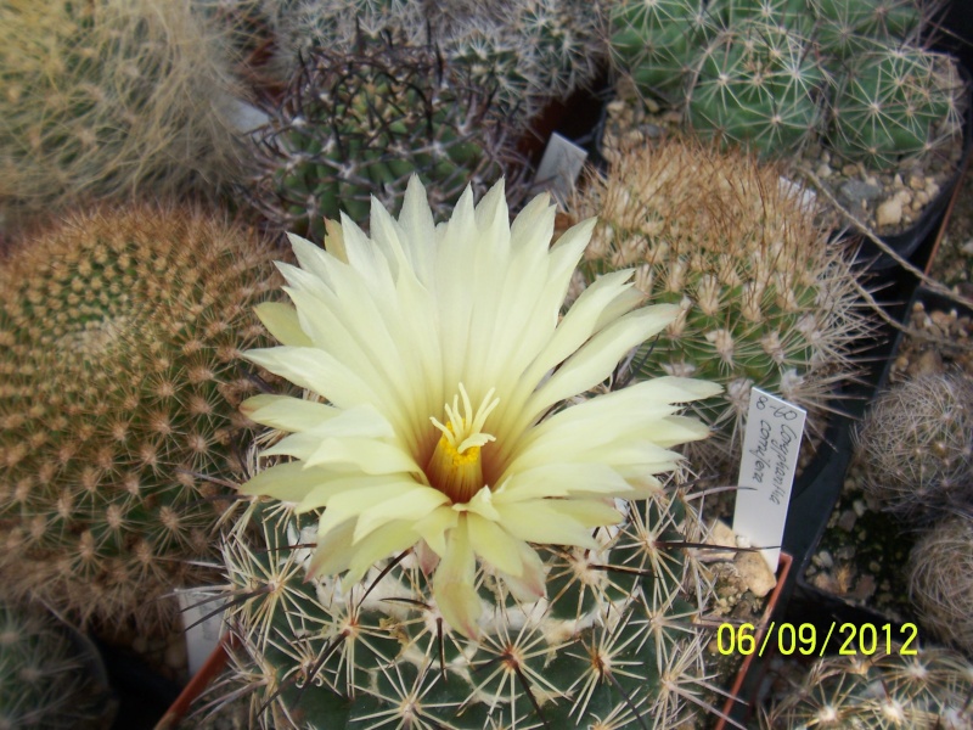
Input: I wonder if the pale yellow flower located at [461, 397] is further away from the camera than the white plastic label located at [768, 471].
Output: no
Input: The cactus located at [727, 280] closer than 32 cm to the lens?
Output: yes
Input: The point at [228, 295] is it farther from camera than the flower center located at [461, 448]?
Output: yes
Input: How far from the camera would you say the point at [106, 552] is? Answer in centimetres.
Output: approx. 24.2 cm
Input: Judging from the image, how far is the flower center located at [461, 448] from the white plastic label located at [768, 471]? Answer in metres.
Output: approx. 0.076 m
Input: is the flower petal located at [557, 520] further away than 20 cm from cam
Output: no
